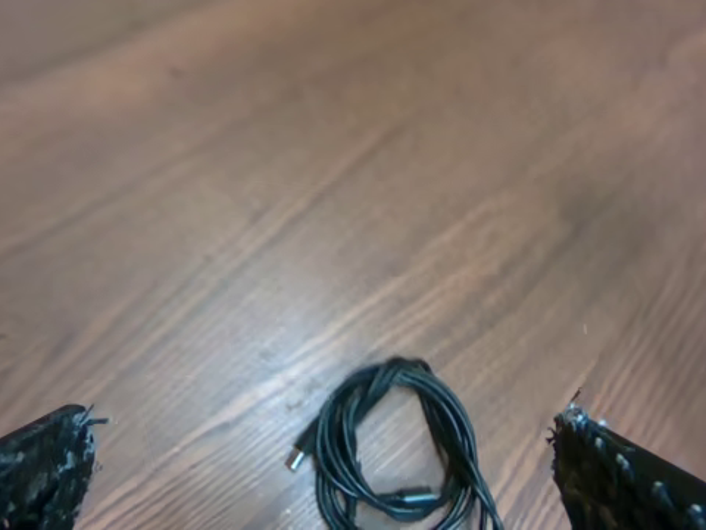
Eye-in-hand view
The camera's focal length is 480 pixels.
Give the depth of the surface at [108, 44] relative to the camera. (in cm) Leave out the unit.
47.1

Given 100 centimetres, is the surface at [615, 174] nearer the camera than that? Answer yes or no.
yes

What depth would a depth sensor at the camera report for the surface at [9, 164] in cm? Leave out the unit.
39.9

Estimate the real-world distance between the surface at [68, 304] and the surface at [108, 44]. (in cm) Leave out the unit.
27.9

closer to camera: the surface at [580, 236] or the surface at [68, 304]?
surface at [68, 304]

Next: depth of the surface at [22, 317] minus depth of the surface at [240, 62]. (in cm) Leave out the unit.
-13.8

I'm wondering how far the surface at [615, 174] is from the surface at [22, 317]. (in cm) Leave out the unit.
55.7

